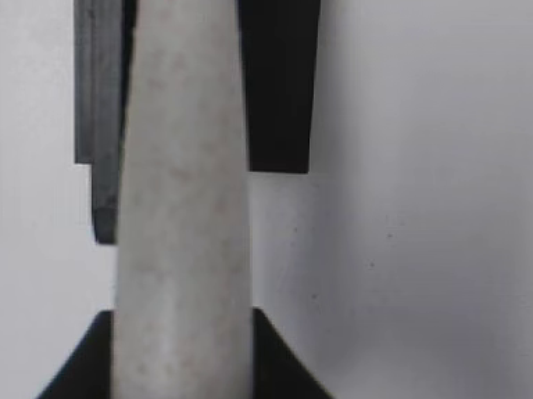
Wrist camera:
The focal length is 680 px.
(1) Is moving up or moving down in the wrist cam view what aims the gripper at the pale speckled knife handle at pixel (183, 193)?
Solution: up
